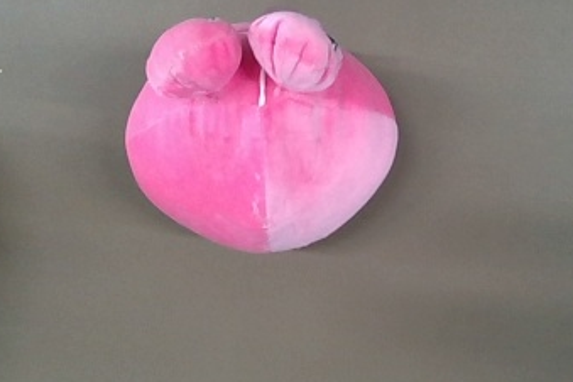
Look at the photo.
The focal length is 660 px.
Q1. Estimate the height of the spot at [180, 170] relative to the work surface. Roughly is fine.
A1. 113 mm

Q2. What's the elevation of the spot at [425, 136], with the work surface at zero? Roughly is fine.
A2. 0 mm

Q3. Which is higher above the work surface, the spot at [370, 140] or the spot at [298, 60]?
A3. The spot at [298, 60]

